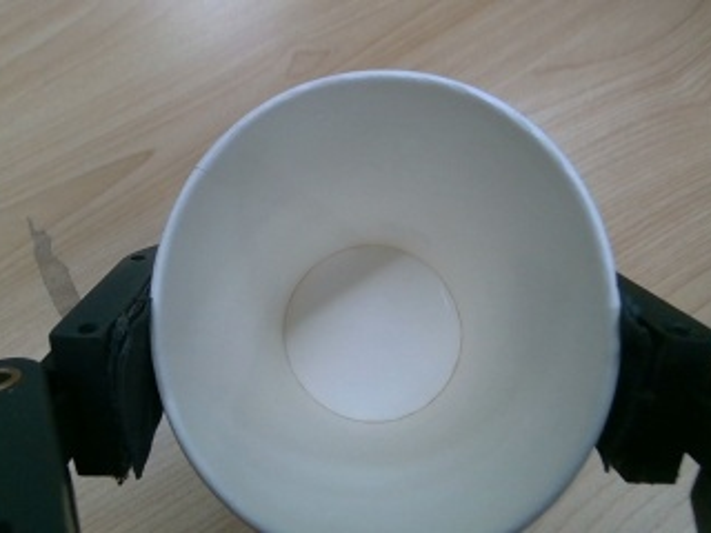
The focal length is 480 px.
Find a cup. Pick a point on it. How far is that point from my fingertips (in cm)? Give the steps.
Where the fingertips would meet: pixel (347, 275), depth: about 11.2 cm
Cup: pixel (383, 323), depth: about 12.6 cm
Ahead = object depth - fingertip depth = 12.6 - 11.2 = 1.4 cm
Right of the fingertips: about 1.1 cm
Down from the fingertips: about 1.3 cm
Straight-line distance = sqrt(ahead^2 + right^2 + down^2) = sqrt(1.4^2 + 1.1^2 + 1.3^2) = 2.2 cm
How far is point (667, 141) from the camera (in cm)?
18.7
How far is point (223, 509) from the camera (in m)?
0.147
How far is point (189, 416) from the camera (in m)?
0.080
